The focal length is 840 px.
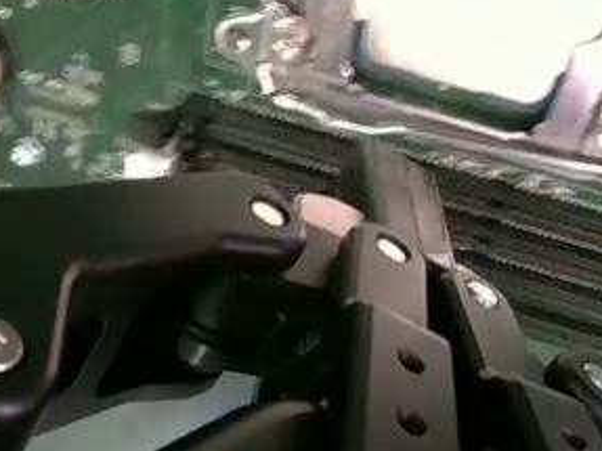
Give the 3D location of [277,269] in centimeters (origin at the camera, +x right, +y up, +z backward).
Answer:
(-0.3, -0.6, -11.0)

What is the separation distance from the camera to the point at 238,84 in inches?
7.49

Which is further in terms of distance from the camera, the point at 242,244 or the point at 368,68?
the point at 368,68

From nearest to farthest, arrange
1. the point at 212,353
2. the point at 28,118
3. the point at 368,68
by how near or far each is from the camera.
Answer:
1. the point at 212,353
2. the point at 368,68
3. the point at 28,118

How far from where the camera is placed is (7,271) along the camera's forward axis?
8.0 cm

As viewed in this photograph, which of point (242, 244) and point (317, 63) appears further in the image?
point (317, 63)

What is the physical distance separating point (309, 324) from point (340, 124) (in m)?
0.08

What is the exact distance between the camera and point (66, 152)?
0.21 metres

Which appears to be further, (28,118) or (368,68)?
(28,118)

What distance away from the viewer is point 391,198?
0.14 meters

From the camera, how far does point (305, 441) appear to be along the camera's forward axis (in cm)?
8.3

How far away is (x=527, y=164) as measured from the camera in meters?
0.18

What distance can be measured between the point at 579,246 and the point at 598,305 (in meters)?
0.02

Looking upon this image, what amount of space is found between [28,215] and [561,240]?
13.2cm

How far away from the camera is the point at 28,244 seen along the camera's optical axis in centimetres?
8.5

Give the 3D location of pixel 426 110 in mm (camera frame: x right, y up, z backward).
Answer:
(27, 24, -176)

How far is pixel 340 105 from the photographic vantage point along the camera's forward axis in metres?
0.18

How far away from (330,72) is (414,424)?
0.11 meters

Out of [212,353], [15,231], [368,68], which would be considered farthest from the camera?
[368,68]

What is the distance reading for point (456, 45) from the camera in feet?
0.54

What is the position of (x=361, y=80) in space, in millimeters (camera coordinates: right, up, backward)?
(13, 30, -175)
